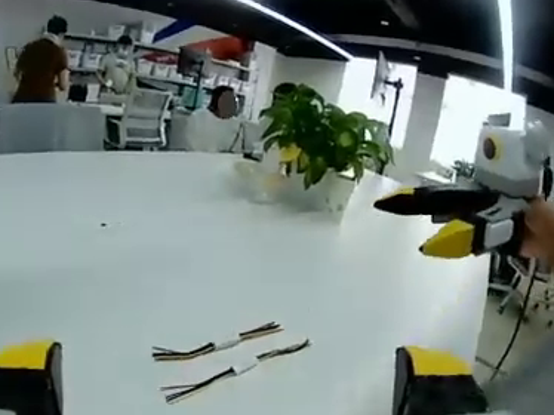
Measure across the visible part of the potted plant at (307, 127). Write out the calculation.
Physical span ≈ 31.5 cm
Opposite edges: (279, 98), (358, 180)
Span in pixels = √((358 − 279)² + (180 − 98)²) = 114 px
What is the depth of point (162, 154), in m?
1.177
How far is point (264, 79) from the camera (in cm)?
653.7
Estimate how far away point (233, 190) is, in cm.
89.6
